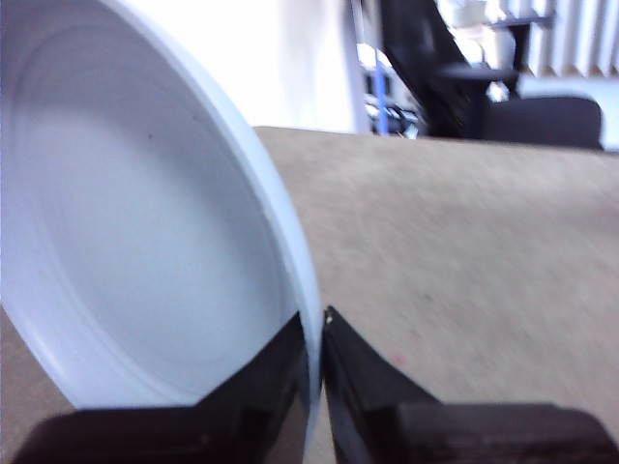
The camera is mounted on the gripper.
- Depth to the plate at (136, 243), please. In centimeters, please. Write numbers in words.
- Sixteen centimetres
- From the camera's point of view, which is nearer: the spot at (259, 423) or the dark chair at (546, 121)?
- The spot at (259, 423)
- Need depth of the spot at (245, 395) from the camera. In centimeters, please. Write numbers in words.
- Eight centimetres
- distance the plate at (136, 243) and the dark chair at (546, 121)
In centimeters, please. Write numbers in words.
- One hundred forty-one centimetres
- From the camera, how far is the spot at (191, 107)? In centimeters, please. Write numbers in words.
- Twelve centimetres
- Please determine how far apart the spot at (259, 423) and the spot at (595, 421) are. In centimeters, please. Write numbers in words.
- Four centimetres
